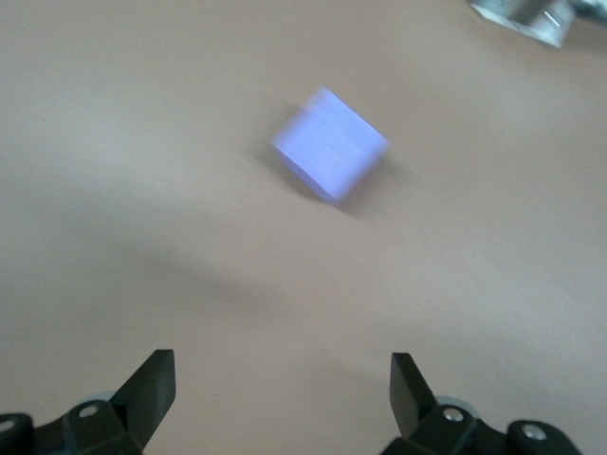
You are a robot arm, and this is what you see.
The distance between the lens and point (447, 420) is 10.2 centimetres.
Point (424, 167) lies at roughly 34.1 centimetres from the camera.
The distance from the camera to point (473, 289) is 33.6 centimetres.
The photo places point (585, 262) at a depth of 33.5 centimetres.
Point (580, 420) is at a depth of 32.9 centimetres.
